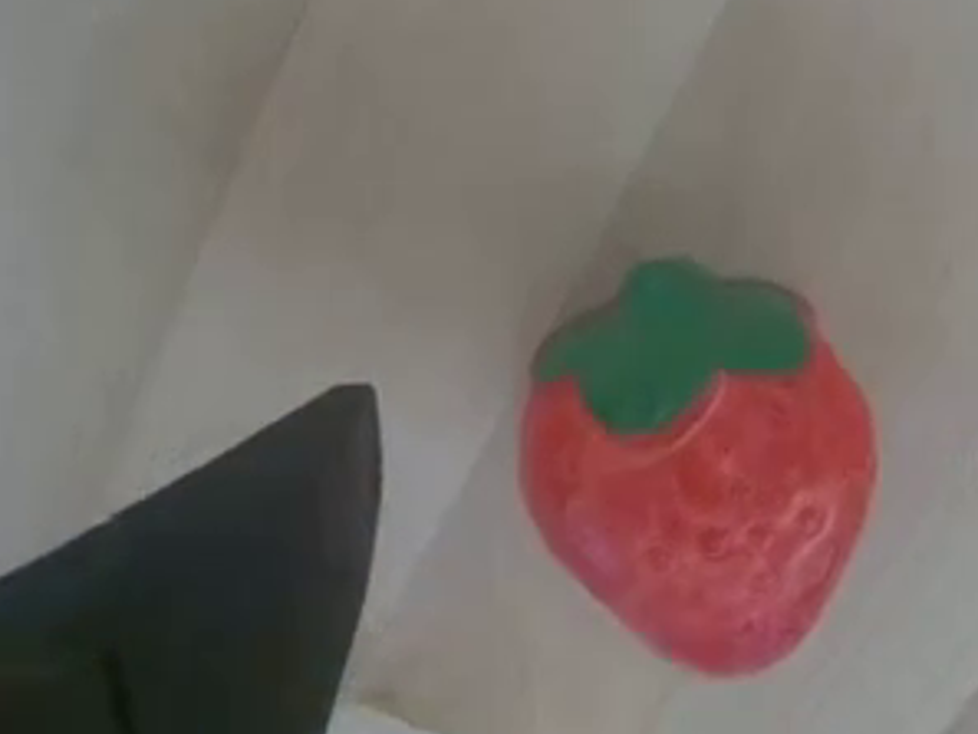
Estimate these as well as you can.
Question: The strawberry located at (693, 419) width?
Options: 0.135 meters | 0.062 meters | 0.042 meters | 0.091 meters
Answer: 0.042 meters

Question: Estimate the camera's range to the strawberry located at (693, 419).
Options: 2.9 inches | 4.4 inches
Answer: 4.4 inches

